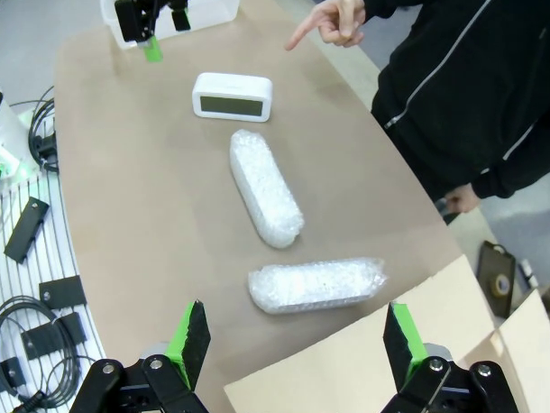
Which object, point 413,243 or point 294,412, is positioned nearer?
point 294,412

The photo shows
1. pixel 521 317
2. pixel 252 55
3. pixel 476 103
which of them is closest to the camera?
pixel 521 317

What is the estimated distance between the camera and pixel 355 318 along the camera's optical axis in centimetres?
45.4

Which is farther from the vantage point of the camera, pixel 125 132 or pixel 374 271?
pixel 125 132

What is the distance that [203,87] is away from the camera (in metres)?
0.516

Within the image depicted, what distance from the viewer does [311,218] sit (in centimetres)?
51.3

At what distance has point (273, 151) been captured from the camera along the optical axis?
559 millimetres

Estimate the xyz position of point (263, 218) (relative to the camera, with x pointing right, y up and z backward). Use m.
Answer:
(-0.015, -0.016, -0.432)

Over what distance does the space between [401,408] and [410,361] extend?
2.8 cm

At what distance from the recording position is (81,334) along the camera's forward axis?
0.510 meters

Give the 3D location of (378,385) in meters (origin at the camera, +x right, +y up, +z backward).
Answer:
(0.113, -0.195, -0.308)

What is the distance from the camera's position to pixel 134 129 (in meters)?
0.551

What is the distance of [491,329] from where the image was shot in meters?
0.353

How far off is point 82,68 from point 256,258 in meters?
0.584

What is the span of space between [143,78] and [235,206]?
1.157 feet

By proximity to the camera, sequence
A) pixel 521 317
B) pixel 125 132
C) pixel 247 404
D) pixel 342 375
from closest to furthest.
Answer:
pixel 247 404 → pixel 342 375 → pixel 521 317 → pixel 125 132

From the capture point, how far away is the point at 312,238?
19.65 inches

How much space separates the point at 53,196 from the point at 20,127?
217 mm

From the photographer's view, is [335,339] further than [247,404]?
Yes

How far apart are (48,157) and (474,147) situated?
0.922 meters

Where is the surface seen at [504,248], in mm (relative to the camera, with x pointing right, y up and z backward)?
(1287, -227, -1514)

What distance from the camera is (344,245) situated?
0.500 metres

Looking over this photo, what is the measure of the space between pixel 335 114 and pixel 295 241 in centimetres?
27.2
